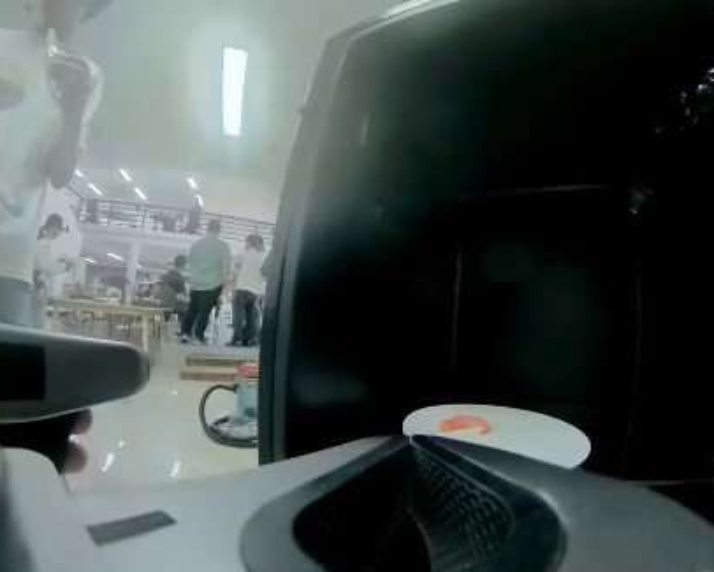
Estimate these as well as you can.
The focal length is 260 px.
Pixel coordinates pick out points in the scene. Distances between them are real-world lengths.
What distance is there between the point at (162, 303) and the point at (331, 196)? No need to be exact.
4.3 meters
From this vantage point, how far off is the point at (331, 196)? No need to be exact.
0.2 meters
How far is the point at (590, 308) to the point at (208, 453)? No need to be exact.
1.7 meters
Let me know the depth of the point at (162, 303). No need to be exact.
3.5 meters
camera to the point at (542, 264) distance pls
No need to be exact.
0.3 meters
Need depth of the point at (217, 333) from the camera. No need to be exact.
3.5 meters
